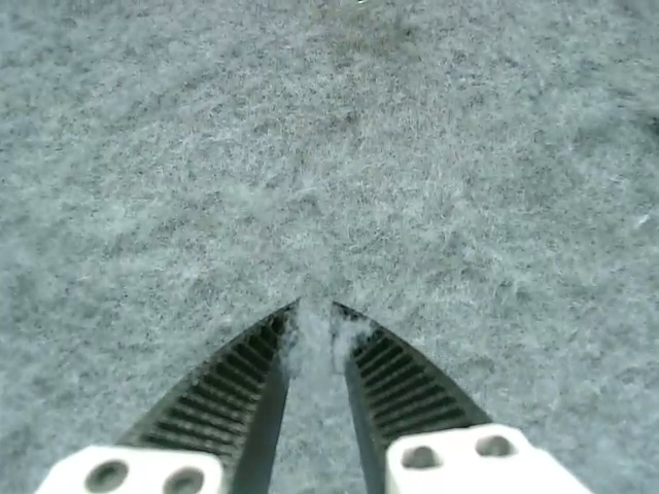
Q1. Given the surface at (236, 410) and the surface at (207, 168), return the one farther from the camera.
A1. The surface at (207, 168).

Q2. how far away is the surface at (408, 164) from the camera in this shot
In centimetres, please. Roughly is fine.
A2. Maybe 18 centimeters.

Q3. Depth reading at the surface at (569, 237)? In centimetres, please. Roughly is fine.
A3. Approximately 18 centimeters.

